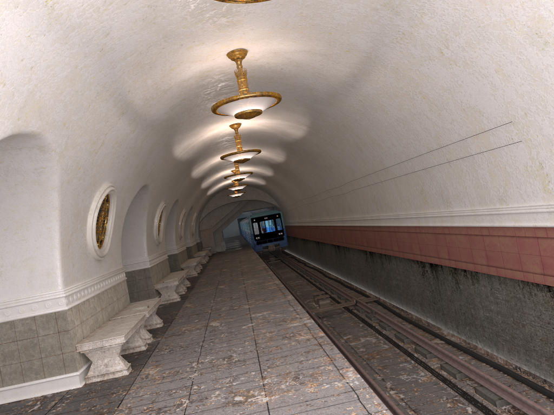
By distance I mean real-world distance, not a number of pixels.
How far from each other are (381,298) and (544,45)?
9.22m

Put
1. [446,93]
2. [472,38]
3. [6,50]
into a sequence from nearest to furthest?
[6,50] < [472,38] < [446,93]

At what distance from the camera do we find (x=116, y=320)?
7468 millimetres

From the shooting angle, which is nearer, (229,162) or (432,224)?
(432,224)

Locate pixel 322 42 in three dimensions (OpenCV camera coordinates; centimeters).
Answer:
(61, -221, 643)

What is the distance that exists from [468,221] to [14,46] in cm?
598

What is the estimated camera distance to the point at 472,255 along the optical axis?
7066 millimetres

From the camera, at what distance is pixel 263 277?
1364cm

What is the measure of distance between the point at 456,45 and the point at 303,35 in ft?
6.65

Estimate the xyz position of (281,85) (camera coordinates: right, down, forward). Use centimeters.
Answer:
(7, -218, 856)

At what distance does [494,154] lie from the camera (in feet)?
19.2

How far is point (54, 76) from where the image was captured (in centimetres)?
435

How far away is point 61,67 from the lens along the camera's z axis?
4.36 metres

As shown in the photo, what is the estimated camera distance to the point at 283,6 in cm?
547

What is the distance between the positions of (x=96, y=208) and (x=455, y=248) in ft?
18.3

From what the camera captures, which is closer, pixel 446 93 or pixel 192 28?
pixel 192 28

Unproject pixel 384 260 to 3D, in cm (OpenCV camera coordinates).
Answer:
(263, 129, 1169)

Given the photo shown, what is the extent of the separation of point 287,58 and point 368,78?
124 cm

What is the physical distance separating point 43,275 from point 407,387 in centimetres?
519

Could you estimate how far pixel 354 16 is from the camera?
18.1ft

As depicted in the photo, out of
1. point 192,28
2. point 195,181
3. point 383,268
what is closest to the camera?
point 192,28

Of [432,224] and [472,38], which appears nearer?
[472,38]

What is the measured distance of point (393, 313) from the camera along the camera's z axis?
1084 cm
